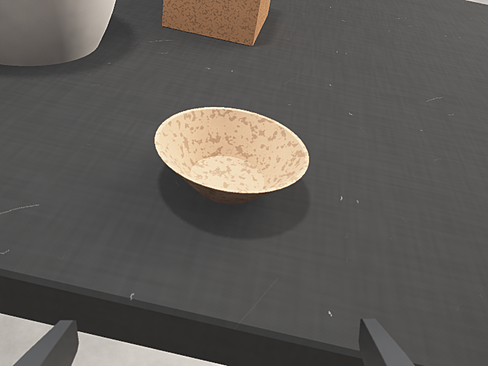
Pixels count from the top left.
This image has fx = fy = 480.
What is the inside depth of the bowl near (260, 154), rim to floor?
21 mm
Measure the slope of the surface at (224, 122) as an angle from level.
49 deg
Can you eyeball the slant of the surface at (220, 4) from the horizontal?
90 deg
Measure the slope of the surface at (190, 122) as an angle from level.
50 deg
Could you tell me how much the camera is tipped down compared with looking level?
36 deg
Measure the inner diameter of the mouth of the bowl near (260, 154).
79 mm
